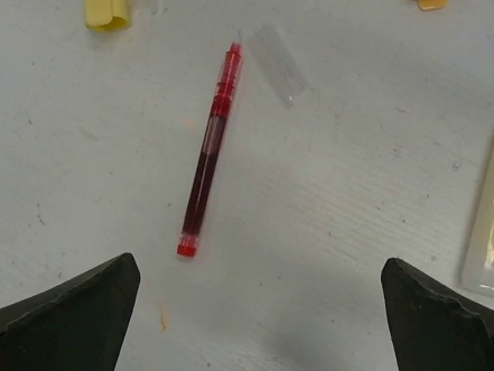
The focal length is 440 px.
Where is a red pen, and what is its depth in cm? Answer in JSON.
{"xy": [208, 158], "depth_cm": 22.8}
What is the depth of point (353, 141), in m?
0.228
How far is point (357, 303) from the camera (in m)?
0.222
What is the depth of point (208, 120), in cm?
23.0
